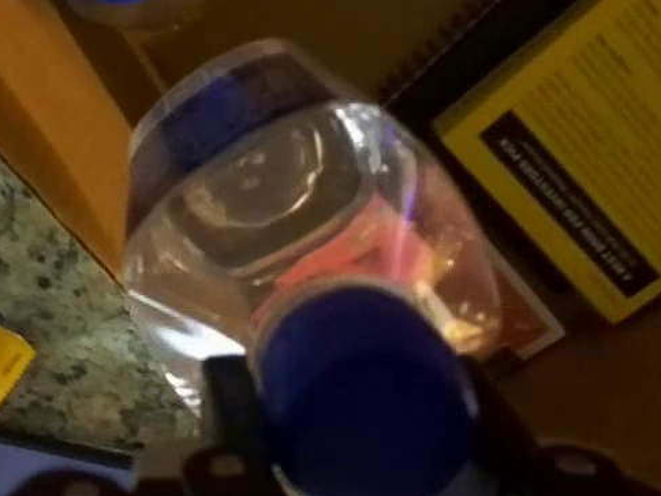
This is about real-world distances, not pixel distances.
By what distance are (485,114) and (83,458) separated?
0.262 metres

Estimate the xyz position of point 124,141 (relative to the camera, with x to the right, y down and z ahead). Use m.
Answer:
(-0.084, -0.044, 0.405)

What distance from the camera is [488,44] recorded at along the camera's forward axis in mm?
532

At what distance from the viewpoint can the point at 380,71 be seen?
1.779 feet

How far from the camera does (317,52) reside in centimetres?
53.8

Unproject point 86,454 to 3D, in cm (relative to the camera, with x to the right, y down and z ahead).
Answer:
(-12.2, 10.4, 48.6)

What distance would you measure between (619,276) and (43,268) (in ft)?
0.964

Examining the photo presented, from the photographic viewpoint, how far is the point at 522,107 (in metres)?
0.516

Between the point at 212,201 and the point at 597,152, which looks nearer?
the point at 212,201

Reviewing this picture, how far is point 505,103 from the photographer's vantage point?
1.691 feet

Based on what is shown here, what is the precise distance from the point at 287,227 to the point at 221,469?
0.234 ft

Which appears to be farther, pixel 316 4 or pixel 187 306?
pixel 316 4

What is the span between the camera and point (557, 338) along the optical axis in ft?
1.912

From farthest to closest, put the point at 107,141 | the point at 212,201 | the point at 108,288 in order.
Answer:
the point at 108,288 → the point at 107,141 → the point at 212,201

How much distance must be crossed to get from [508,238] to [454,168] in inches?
1.97

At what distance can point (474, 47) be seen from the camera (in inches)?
20.96

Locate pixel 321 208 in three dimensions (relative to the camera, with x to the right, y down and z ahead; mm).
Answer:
(-2, -7, 188)

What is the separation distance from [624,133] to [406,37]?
0.117m

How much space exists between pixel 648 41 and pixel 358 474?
1.330 ft

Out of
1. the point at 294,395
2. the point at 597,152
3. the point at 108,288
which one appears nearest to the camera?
the point at 294,395

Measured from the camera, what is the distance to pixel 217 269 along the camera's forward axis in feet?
0.624

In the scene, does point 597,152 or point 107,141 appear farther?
point 597,152

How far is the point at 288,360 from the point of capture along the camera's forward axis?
15.0 cm
